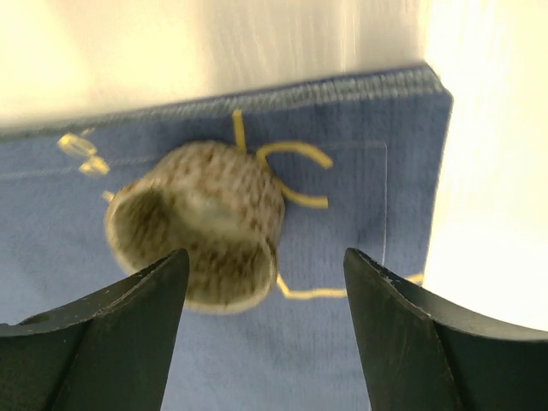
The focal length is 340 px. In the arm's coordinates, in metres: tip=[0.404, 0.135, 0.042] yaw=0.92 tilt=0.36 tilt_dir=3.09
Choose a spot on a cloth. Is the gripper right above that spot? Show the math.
Cloth: at (353, 143)
Going straight down, the gripper lands at: (265, 253)
Gap right in the image ≈ 0.031 m
Gap up in the image ≈ 0.048 m
Image right, in the arm's axes = (cos(yaw), sin(yaw)) = (cos(0.92), sin(0.92)) = (0.606, 0.796)
Image up, in the arm's axes = (-sin(yaw), cos(yaw)) = (-0.796, 0.606)
Move = gap right * image right + gap up * image up = 0.031 * (0.606, 0.796) + 0.048 * (-0.796, 0.606) = (-0.019, 0.054) m
Goal = tip + move = (0.404, 0.135) + (-0.019, 0.054) = (0.385, 0.189) m
Length of the move = sqrt((-0.019)^2 + 0.054^2) = 0.057 m
Lined up (within 0.02 m)? 0.057 >= 0.02, so no
